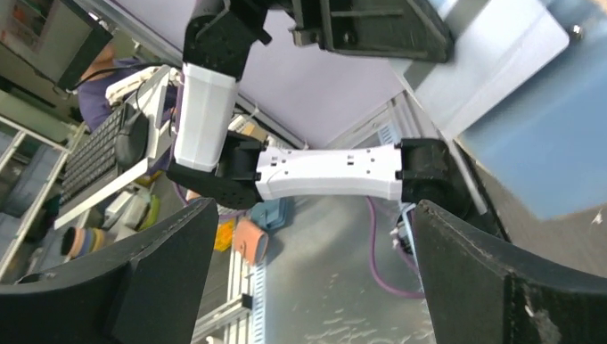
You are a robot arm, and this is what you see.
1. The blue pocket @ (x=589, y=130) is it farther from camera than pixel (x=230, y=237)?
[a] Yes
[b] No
b
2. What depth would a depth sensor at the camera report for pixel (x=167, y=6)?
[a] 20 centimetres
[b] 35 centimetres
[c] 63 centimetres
c
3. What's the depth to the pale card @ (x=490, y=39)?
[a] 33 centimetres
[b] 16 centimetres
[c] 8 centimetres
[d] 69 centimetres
b
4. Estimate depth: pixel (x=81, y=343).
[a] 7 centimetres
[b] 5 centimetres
a
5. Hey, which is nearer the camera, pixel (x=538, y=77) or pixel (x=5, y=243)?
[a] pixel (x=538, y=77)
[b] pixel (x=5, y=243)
a
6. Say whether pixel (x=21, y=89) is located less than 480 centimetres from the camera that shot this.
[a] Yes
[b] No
a
